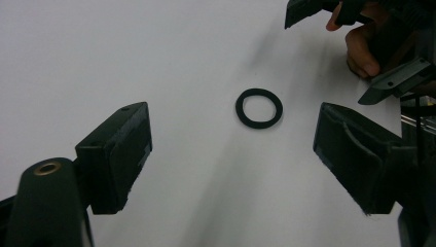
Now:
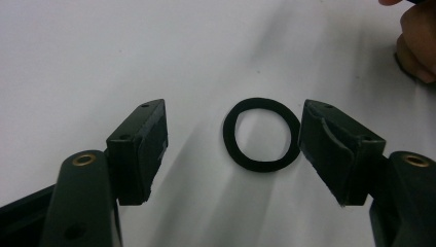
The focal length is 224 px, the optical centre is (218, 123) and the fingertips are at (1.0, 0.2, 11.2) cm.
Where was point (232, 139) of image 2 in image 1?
[242, 113]
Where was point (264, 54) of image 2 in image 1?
[259, 62]
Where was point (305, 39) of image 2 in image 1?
[286, 52]
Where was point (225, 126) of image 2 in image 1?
[237, 105]
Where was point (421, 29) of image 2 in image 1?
[355, 44]
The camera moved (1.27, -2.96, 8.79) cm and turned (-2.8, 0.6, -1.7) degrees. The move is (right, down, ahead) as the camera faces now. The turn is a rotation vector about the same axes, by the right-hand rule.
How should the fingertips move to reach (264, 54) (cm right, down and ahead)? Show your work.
Match in image 1: (259, 62)
Lens distortion: small
Corrected for the turn = (259, 62) rotated by (2.8, -0.6, 1.7) degrees = (259, 51)
Parallax in x = 259 - 264 = -5 px, too small to triangulate
Estimated depth ≈ 16.4 cm
Right of the camera = (x - centre x) × depth / focal length = (264 - 218) × 16.4 / 224 = 3.4 cm
Down from the camera = (y - centre y) × depth / focal length = (54 - 123) × 16.4 / 224 = -5.1 cm
From the fingertips = (right, down, depth) - fingertips = (3.4, -5.1, 16.4) - (1.0, 0.2, 11.2) = (2.4, -5.3, 5.2) cm
Would closing now pinch that exact spot? no
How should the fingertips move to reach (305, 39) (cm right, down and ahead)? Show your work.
Match in image 1: (286, 52)
Lens distortion: small
Corrected for the turn = (286, 52) rotated by (2.8, -0.6, 1.7) degrees = (287, 42)
Parallax in x = 287 - 305 = -18 px
Pixels from centre = 287 - 218 = 69 px
Depth = (focal length × move right - pixels from centre × move ahead) / parallax = (224 × 1.27 - 69 × 8.79) / (-18) = (284.48 - 606.51) / (-18) = -322.03 / (-18) = 17.9 cm
Right of the camera ≈ 7.1 cm
Down from the camera ≈ -6.8 cm
From the fingertips = (right, down, depth) - fingertips = (7.1, -6.8, 17.9) - (1.0, 0.2, 11.2) = (6.1, -7.0, 6.7) cm
Would closing now pinch that exact spot? no
